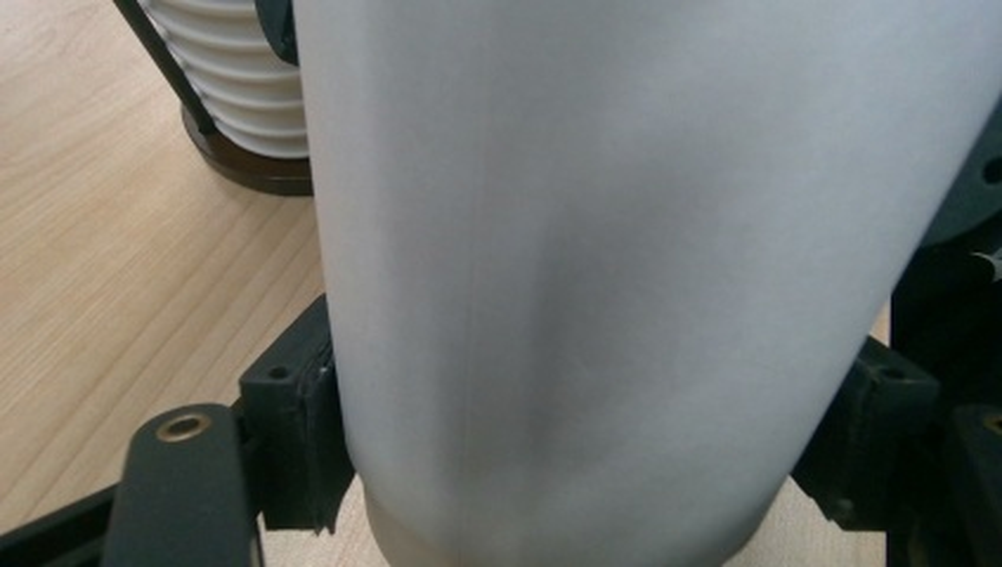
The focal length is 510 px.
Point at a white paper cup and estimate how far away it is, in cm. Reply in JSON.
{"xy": [613, 272], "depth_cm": 4.6}
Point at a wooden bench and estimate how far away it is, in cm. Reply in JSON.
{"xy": [119, 294], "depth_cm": 19.0}
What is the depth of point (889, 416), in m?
0.069
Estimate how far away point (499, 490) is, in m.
0.062
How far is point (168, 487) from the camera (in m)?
0.056
